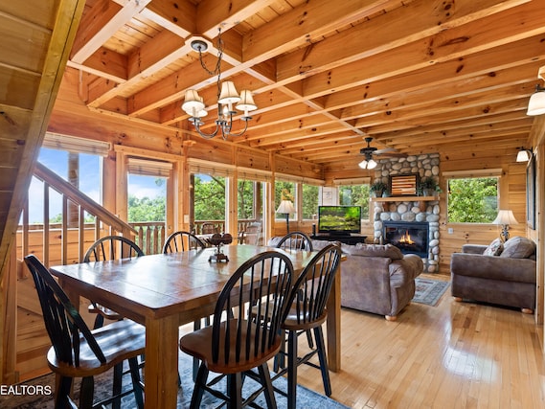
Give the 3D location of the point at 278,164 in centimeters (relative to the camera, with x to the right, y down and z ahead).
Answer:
(13, -91, 681)

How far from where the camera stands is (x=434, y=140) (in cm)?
564

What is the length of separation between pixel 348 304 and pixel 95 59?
3730 mm

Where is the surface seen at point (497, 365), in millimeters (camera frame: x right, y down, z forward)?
(1833, 1310, 2470)

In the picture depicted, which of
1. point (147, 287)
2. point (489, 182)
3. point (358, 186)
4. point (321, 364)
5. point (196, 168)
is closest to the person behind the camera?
point (147, 287)

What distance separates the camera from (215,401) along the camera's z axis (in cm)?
199

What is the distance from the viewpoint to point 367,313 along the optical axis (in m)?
3.67

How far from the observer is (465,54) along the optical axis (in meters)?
2.35

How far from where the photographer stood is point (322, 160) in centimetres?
787

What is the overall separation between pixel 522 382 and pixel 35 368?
367cm

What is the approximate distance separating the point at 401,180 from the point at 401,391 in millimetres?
5487

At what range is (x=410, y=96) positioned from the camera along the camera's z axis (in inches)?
142

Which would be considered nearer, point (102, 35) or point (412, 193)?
point (102, 35)

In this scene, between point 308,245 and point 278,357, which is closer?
point 278,357

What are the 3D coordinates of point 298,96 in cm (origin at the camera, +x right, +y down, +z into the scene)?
(29, -119, 332)

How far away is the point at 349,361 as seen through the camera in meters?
2.51

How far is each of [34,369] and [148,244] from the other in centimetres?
239

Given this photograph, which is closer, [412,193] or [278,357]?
[278,357]

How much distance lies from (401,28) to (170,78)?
237 cm

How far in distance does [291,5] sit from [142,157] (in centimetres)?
299

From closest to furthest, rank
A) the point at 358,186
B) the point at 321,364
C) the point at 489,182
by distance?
the point at 321,364
the point at 489,182
the point at 358,186

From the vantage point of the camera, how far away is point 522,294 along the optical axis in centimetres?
365

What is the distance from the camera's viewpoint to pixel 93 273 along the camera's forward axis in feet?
5.82
